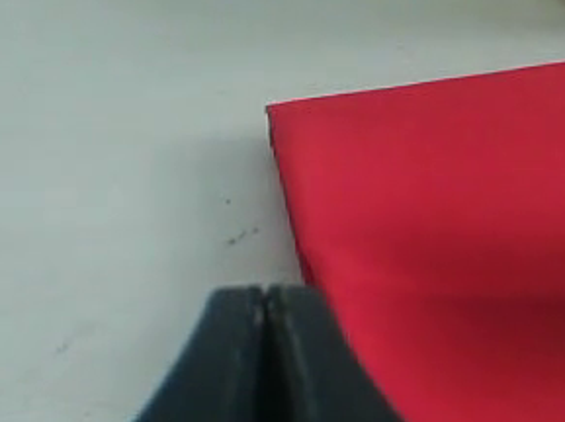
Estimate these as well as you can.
**Question:** Depth estimate for the point at [429, 200], please. In millimetres, please. No need to be exact.
**Answer:** 366 millimetres

**Question:** Tell me which of the point at [116, 79] and the point at [161, 323] sits nearer to the lens.
**Answer:** the point at [161, 323]

**Question:** what is distance of the point at [554, 409] to the camera
In millimetres, please. No need to be exact.
**Answer:** 310 millimetres

**Question:** Estimate the distance between the camera and the point at [176, 251]. In millimetres, please. No need to be exact.
**Answer:** 384 millimetres

**Question:** Could you work out the distance between the point at [161, 323] and the point at [176, 251]? In millimetres, please. No need to be exact.
**Answer:** 37 millimetres

**Question:** Estimate depth: the point at [315, 280]. In millimetres, please. No need to be exact.
**Answer:** 349 millimetres

**Question:** So how far away from us is the point at [8, 376] in this picture? In millimetres, please. No need to be exact.
**Answer:** 344 millimetres

